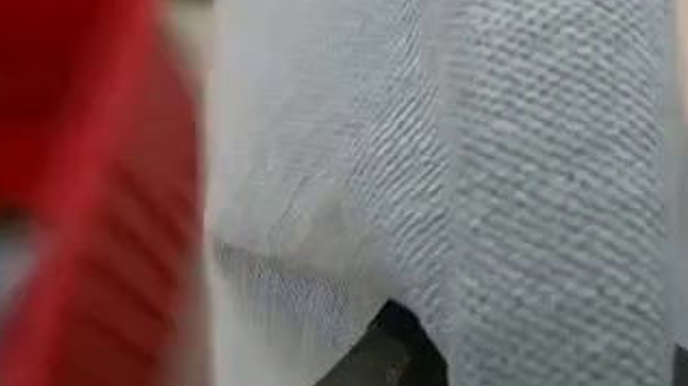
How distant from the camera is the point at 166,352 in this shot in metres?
0.575

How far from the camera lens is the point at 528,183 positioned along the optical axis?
64 millimetres

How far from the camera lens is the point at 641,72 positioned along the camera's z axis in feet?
0.211

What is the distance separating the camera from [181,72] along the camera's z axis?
1.952ft

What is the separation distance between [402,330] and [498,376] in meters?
0.015

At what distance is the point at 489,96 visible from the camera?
65mm

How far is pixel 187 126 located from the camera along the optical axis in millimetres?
611

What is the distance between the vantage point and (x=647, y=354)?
59 millimetres

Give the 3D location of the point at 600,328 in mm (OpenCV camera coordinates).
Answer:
(23, 12, 60)

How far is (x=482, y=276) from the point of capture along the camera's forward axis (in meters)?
0.064

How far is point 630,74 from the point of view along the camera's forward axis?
0.210 feet

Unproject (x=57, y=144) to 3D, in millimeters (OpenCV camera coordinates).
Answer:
(-248, -44, 645)

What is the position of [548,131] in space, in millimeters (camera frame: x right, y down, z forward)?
(19, -6, 64)

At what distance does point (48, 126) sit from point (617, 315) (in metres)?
0.666
